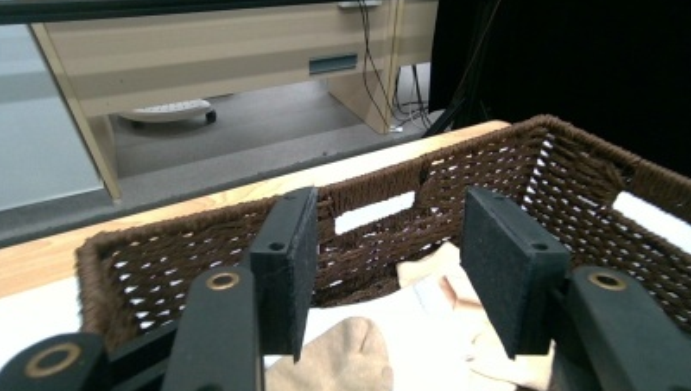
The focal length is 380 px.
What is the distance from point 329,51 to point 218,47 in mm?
424

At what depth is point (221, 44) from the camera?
129.4cm

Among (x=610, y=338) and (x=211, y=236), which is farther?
(x=211, y=236)

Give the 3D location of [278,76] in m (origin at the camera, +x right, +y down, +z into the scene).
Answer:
(-0.257, -0.458, 1.455)

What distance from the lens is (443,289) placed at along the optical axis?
0.296 m

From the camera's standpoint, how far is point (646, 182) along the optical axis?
286 millimetres

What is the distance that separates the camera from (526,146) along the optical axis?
0.351 m

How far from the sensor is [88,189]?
133.2cm

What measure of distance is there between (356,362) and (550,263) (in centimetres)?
18.4

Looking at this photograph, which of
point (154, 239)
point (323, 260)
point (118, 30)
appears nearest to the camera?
point (154, 239)

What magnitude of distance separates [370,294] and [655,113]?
113.5cm

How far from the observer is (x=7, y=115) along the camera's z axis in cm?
110.0

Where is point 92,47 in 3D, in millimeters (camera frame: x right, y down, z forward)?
(-759, -444, 1128)

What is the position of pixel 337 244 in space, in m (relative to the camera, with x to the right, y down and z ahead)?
(-0.006, 0.038, 0.294)

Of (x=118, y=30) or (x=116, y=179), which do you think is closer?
(x=118, y=30)

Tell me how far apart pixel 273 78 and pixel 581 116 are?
1.096m

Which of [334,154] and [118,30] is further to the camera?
[334,154]

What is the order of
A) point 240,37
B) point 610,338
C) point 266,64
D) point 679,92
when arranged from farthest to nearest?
point 266,64 → point 240,37 → point 679,92 → point 610,338

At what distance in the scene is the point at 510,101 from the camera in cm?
146.5

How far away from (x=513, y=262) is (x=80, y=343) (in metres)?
0.075

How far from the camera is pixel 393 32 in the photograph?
5.126 feet

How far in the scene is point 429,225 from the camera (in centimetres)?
33.7
